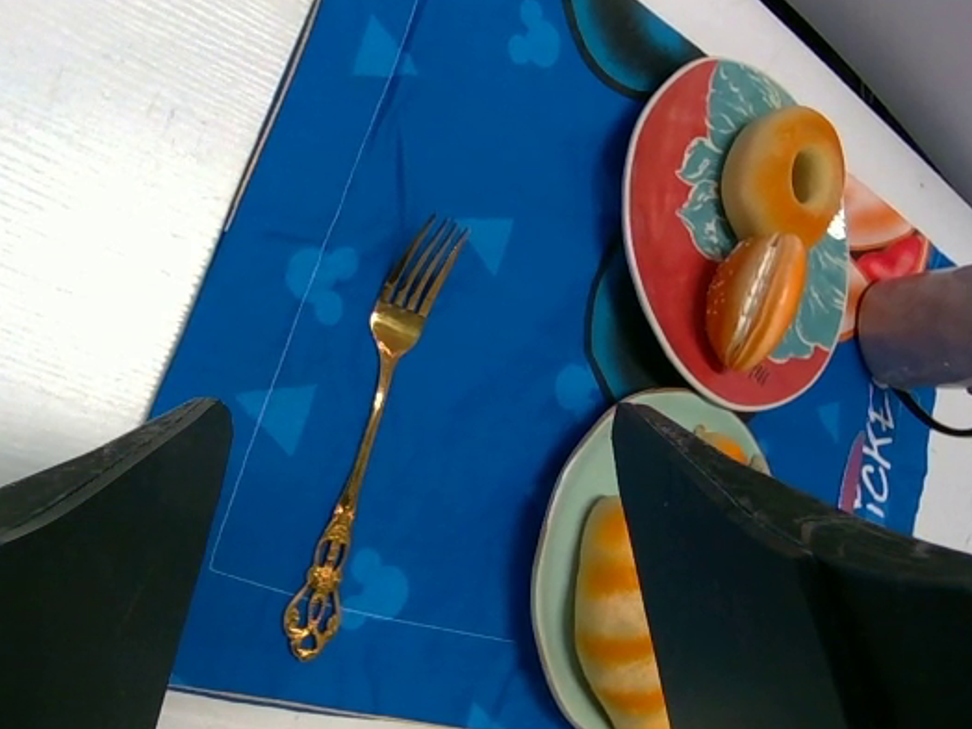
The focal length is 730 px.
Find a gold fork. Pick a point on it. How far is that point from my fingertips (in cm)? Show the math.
Where the fingertips would meet: pixel (418, 417), depth ≈ 14.9 cm
Gold fork: pixel (410, 290), depth ≈ 34.2 cm
Forward = object depth − fingertip depth = 34.2 − 14.9 = 19.3 cm
Right of the fingertips ≈ -1.0 cm
Down from the fingertips ≈ -3.8 cm
Distance = √(forward² + right² + down²) = √(19.3² + (-1.0)² + (-3.8)²) = 19.7 cm
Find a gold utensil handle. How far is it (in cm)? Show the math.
Position in the image: (316, 607)
Edge pixels: (295, 655), (350, 539)
Span in the image = √((350 − 295)² + (655 − 539)²) = 128 px
Physical span ≈ 5.3 cm
Depth = focal length × physical span / span in the image = 730 × 5.3 / 128 = 30.2 cm
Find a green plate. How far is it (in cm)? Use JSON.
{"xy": [588, 475], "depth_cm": 38.1}
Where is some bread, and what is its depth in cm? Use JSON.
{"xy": [785, 162], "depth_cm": 43.3}
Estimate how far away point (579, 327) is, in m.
0.396
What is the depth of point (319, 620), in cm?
31.6
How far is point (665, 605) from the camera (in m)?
0.118
